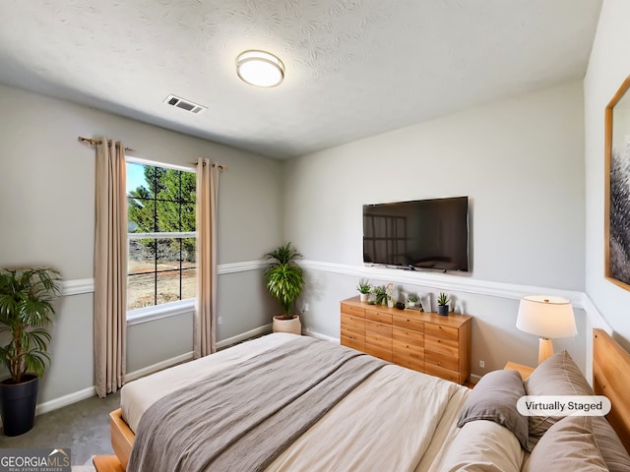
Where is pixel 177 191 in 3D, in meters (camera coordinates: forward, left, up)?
(3.38, 1.70, 0.56)

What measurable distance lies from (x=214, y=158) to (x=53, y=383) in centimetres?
279

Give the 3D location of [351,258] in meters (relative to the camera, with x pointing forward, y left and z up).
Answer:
(3.65, -0.49, -0.30)

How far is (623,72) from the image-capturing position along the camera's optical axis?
117 centimetres

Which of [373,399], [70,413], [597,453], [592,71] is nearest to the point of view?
[597,453]

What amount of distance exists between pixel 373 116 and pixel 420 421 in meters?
2.63

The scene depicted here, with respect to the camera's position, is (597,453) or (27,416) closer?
(597,453)

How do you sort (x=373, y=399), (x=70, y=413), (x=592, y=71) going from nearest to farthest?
(x=373, y=399) < (x=592, y=71) < (x=70, y=413)

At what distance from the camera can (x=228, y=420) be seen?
4.37 ft

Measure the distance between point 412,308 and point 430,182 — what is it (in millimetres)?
1390

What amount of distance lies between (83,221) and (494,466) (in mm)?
3354

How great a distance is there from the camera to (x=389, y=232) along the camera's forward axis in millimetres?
3213

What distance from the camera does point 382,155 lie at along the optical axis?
11.0ft

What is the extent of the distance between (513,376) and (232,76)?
2627 mm

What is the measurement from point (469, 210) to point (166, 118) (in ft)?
10.6

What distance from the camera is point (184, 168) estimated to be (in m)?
3.35

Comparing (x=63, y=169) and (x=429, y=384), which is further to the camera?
(x=63, y=169)

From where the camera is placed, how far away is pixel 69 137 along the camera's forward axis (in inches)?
98.3

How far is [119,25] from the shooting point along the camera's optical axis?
1564 mm

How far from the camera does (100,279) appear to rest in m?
2.60

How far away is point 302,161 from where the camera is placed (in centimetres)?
422

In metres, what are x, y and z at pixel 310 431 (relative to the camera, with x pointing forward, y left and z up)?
(1.28, 0.02, -0.91)
